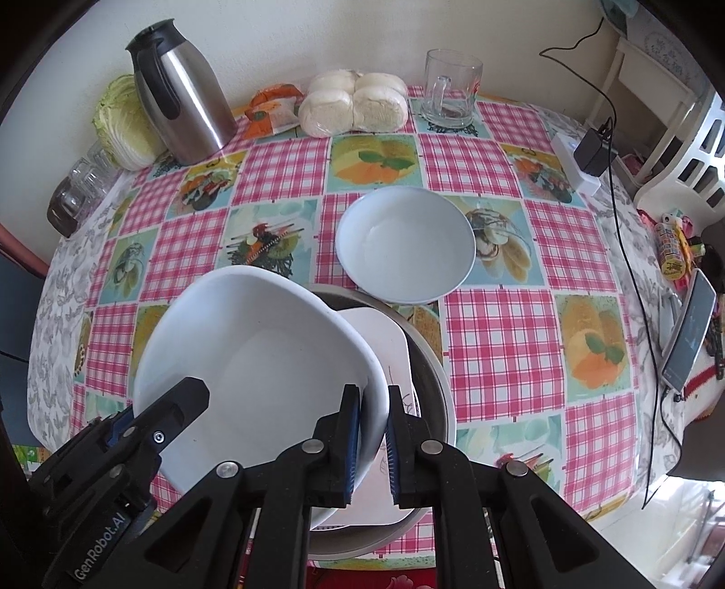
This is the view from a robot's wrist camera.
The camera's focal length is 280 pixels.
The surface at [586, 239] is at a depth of 27.0 cm.
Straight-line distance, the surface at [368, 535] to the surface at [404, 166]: 38.8 cm.
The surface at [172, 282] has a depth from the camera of 27.9 cm.
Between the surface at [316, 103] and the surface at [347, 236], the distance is 22.0 cm.
